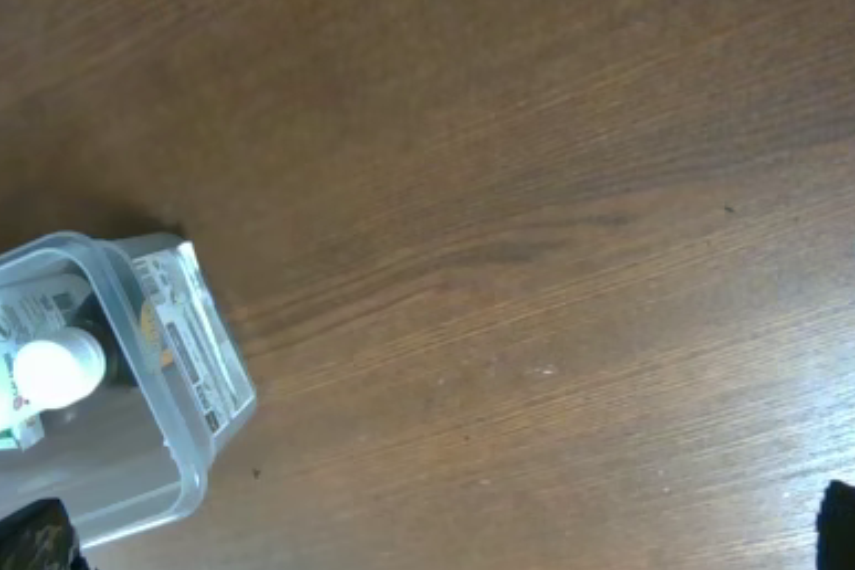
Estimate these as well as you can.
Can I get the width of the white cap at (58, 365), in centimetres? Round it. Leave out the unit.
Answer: 4
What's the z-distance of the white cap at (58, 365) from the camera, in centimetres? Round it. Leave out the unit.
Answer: 29
